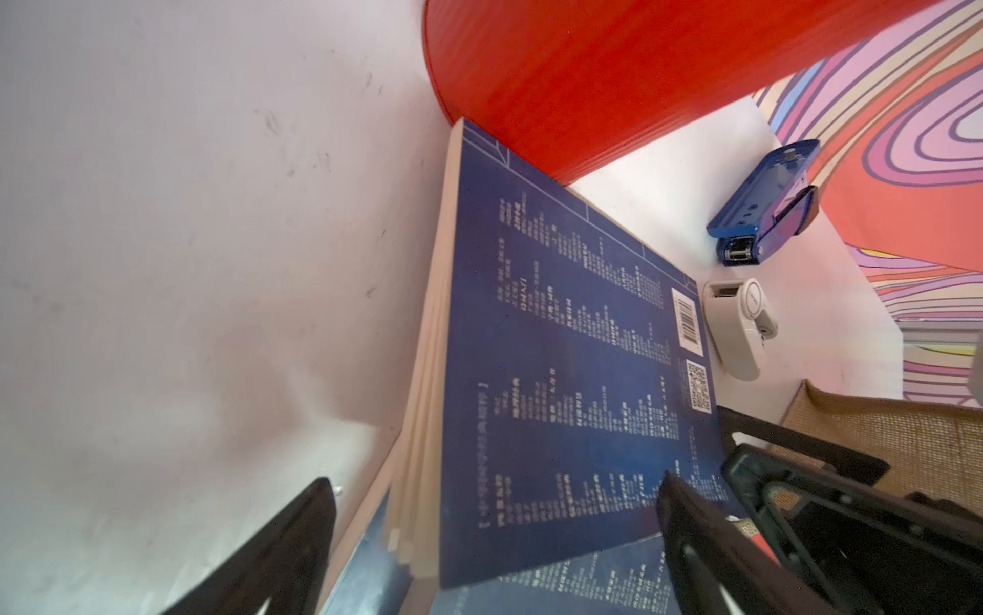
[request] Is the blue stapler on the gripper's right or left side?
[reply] right
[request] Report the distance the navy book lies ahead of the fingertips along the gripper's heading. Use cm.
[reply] around 4.3 centimetres
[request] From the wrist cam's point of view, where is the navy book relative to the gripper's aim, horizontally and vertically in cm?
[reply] right 2.4 centimetres, up 1.8 centimetres
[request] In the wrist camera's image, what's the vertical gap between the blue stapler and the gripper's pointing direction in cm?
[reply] up 3.2 centimetres
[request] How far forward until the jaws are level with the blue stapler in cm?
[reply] around 19.0 centimetres
